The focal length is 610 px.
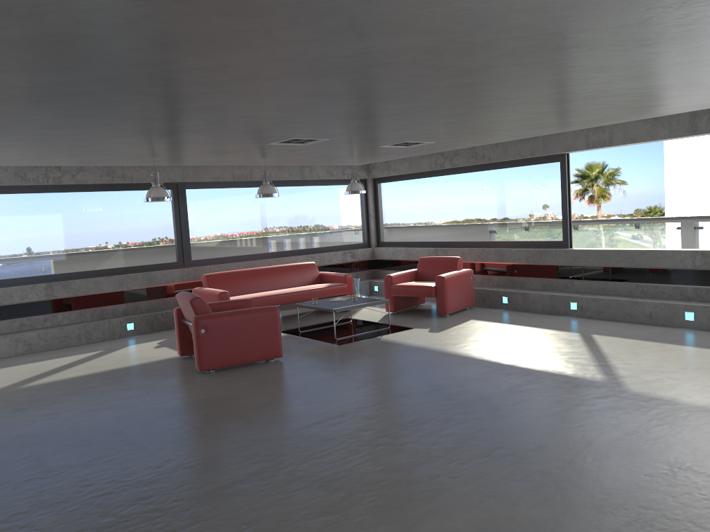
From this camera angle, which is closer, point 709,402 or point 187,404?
point 709,402

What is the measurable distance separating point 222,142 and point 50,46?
13.3 feet

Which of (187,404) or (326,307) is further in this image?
(326,307)

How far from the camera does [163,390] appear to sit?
6481 mm

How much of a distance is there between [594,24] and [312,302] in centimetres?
667

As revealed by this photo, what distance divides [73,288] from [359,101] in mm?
6587

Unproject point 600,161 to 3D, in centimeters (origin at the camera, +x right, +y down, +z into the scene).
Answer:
(977, -418, 2445)

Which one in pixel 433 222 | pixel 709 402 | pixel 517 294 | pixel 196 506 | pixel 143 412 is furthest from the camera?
pixel 433 222

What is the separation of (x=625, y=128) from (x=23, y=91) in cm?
763

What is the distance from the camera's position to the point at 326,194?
12.7m

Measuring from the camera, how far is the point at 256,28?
9.66 ft

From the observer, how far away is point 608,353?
22.4ft

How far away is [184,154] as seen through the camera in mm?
8107

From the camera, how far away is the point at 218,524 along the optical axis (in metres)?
3.53

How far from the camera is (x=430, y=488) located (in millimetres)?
3812

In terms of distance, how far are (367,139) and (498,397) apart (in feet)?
12.1

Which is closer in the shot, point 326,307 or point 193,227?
point 326,307

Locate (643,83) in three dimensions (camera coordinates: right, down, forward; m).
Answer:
(2.37, -1.50, 5.04)

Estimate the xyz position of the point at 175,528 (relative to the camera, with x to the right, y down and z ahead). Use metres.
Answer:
(-1.03, 1.50, 3.52)

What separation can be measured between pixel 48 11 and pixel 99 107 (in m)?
2.18

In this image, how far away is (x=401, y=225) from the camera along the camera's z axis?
12810mm

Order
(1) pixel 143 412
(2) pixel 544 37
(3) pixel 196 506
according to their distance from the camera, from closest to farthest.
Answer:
(2) pixel 544 37
(3) pixel 196 506
(1) pixel 143 412

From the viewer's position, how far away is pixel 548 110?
6.20 meters
